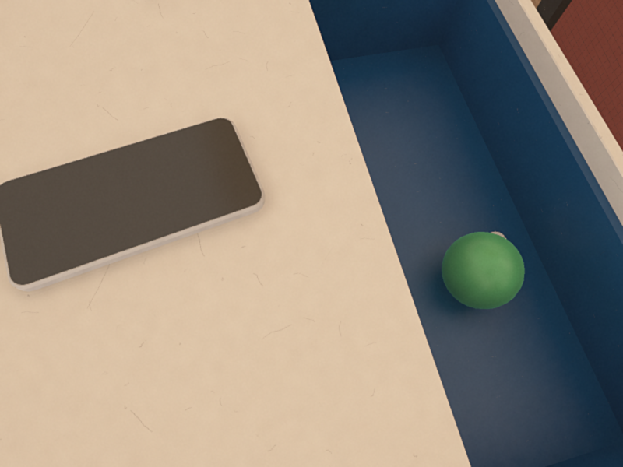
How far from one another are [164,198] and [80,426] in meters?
0.131

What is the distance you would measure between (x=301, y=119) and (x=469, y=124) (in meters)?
0.253

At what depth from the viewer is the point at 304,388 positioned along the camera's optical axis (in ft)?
0.777

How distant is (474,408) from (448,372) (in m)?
0.034

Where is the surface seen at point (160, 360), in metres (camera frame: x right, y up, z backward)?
(-0.083, -0.070, -0.238)

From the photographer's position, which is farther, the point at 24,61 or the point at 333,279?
the point at 24,61

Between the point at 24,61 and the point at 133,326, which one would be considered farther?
the point at 24,61

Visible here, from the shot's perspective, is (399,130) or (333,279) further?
(399,130)

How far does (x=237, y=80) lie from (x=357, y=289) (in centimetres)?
17.4

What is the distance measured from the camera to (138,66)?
31.4 centimetres

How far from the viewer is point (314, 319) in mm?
252

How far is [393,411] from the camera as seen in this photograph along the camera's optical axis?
23.5 cm

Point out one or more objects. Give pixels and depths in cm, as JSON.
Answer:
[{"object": "phone", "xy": [124, 202], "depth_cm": 26.3}, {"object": "ball", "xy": [483, 270], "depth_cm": 34.5}]

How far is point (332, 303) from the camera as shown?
0.256 meters

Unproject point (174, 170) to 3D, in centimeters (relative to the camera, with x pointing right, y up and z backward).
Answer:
(-8.6, 4.0, -27.4)

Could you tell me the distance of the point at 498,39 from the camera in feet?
1.358

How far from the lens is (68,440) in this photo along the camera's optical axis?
0.721 ft

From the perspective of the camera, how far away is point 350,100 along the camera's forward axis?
18.93 inches
